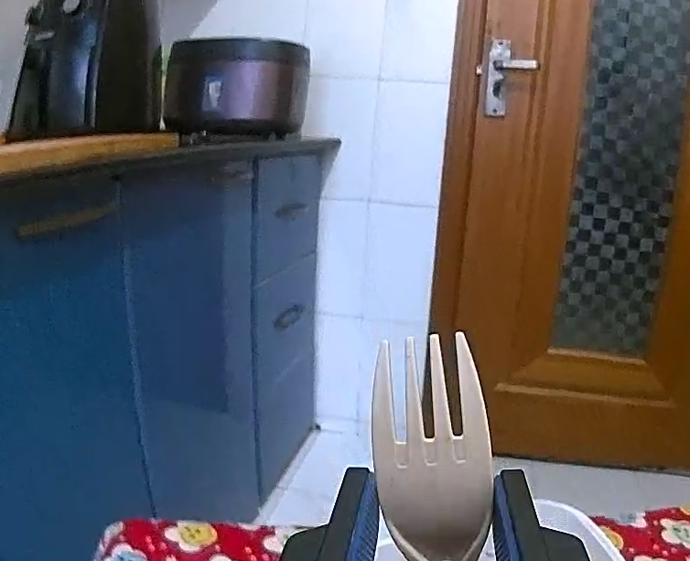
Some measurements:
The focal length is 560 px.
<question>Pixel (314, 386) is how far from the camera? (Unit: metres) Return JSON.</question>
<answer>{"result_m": 1.521}</answer>
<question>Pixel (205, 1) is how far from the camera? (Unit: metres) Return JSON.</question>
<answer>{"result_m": 1.358}</answer>
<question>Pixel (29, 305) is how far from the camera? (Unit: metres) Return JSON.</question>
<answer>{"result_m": 0.509}</answer>
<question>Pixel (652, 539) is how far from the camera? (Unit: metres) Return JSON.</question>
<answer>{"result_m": 0.349}</answer>
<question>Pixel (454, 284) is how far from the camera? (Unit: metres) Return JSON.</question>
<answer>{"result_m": 1.348}</answer>
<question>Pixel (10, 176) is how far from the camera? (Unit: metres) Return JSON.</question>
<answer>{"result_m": 0.441}</answer>
